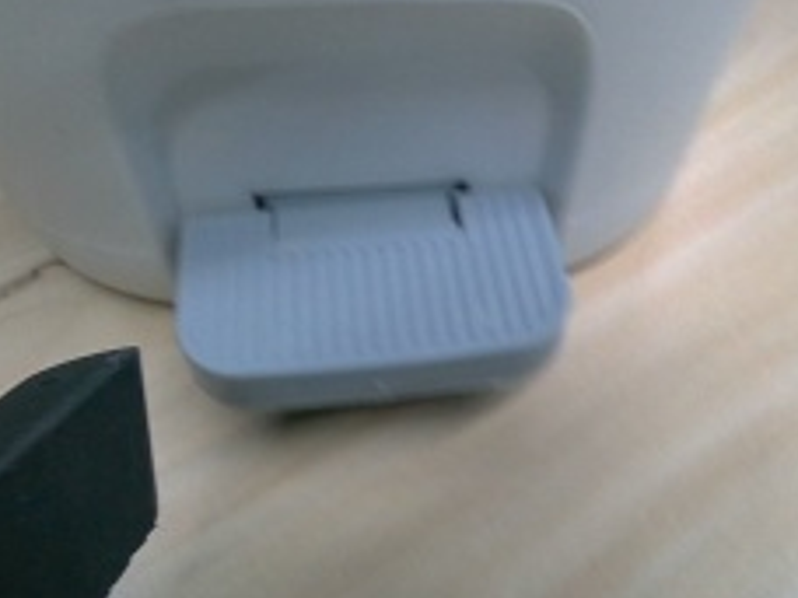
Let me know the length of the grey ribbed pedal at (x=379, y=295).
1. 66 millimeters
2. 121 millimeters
1.
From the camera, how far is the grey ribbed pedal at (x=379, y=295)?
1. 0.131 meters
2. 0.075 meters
1.
